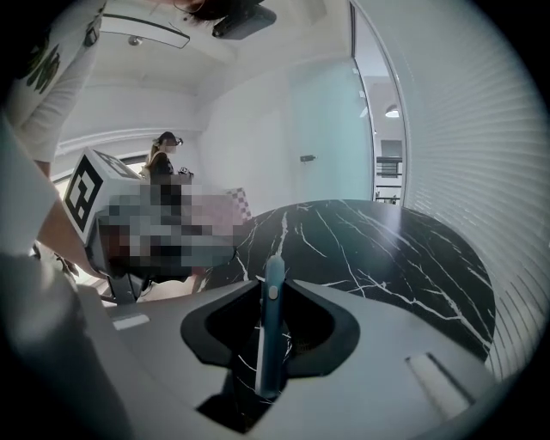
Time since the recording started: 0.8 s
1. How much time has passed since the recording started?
0.8 s
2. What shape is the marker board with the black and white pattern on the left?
Its face is four-sided, like a square seen at an angle.
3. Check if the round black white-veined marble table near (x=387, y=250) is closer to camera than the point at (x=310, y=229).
Yes.
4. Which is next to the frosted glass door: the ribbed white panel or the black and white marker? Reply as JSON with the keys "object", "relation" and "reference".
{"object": "ribbed white panel", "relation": "next to", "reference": "frosted glass door"}
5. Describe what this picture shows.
A fisheye view from a gripper shows a bright white room with a dark, white-veined marble tabletop, a frosted glass door, a person in a dark cap in the background, and part of another person at the left edge.
